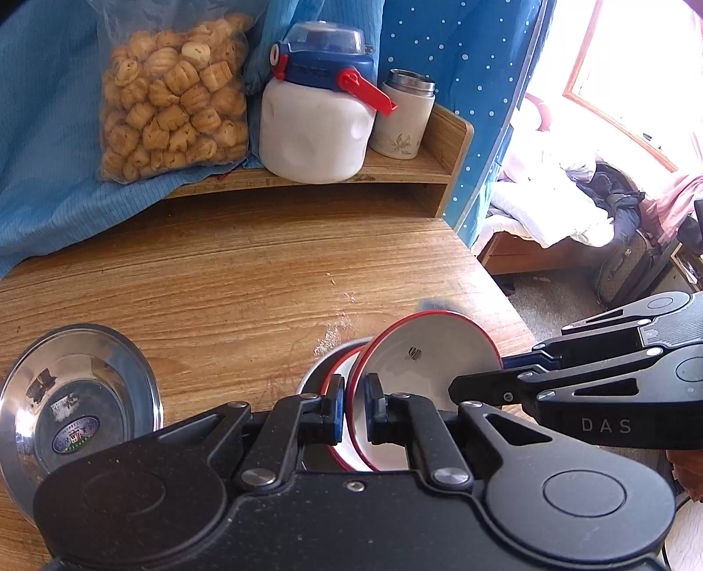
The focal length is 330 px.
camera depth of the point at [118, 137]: 22 cm.
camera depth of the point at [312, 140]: 27 cm.
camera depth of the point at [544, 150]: 163 cm.
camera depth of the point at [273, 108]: 26 cm.
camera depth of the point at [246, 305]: 29 cm.
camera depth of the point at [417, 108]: 34 cm.
